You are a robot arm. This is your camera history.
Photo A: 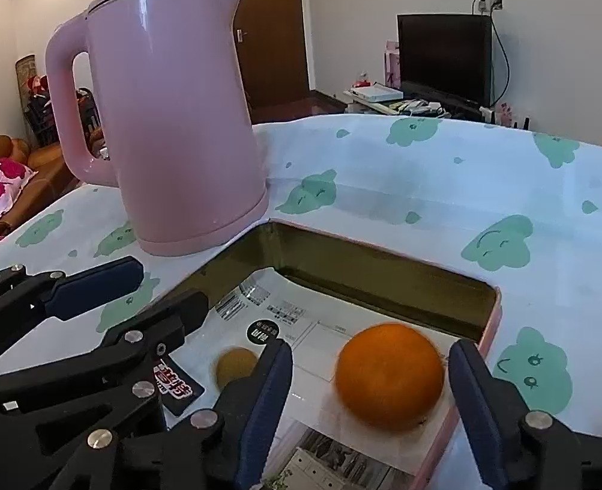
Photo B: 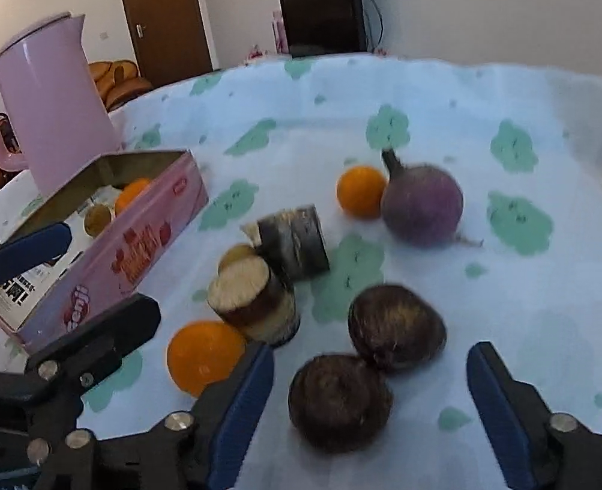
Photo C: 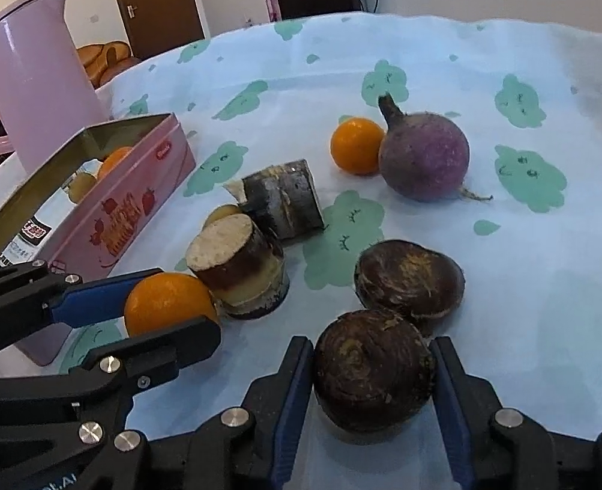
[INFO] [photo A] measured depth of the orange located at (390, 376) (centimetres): 13.3
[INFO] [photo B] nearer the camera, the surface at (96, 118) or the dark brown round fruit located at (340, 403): dark brown round fruit located at (340, 403)
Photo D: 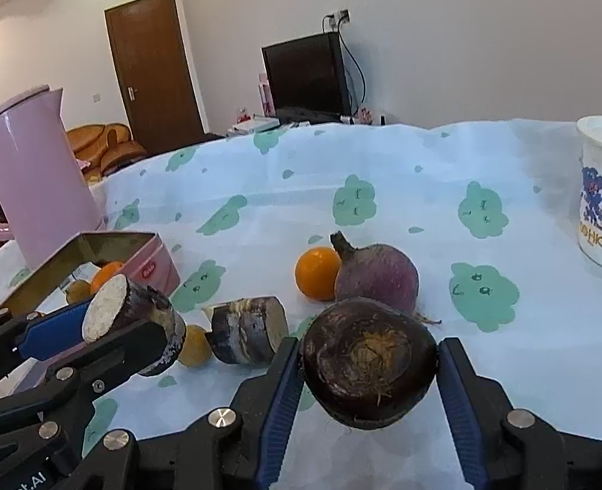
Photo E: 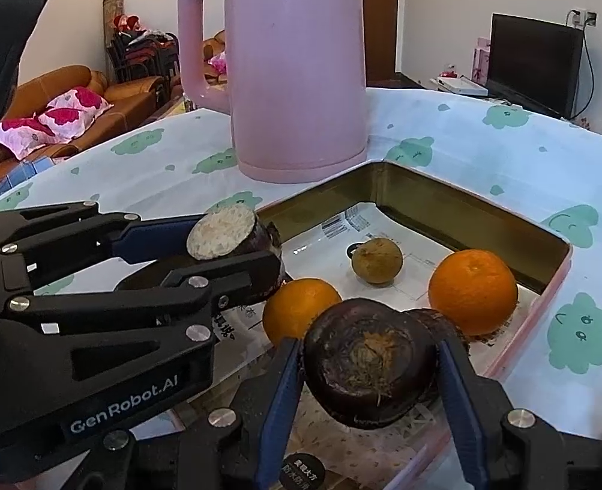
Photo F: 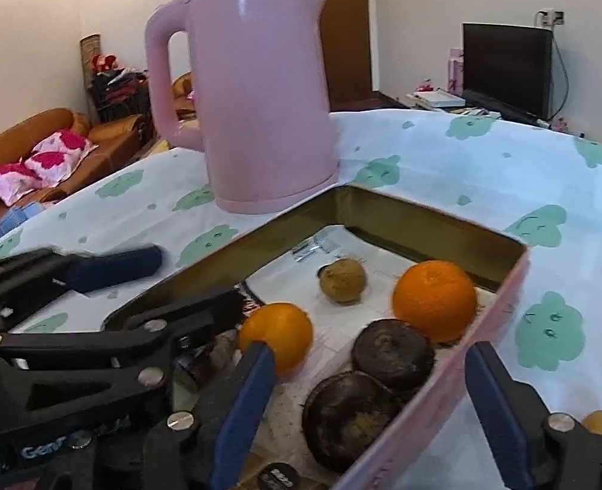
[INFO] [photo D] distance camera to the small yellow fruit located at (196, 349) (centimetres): 21.1
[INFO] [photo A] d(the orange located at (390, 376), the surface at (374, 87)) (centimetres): 236.1
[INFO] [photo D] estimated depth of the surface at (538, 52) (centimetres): 89.2
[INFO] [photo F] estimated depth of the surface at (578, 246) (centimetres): 23.2
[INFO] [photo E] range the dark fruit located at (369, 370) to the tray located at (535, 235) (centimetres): 14.2
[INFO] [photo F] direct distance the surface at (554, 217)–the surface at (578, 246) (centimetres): 4.0
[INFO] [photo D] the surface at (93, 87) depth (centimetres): 346.4
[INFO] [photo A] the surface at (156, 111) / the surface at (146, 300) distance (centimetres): 13.6
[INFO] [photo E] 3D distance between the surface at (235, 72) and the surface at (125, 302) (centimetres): 27.6
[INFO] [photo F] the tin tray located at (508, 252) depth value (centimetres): 18.7
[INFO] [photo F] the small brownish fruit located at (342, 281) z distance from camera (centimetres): 21.8
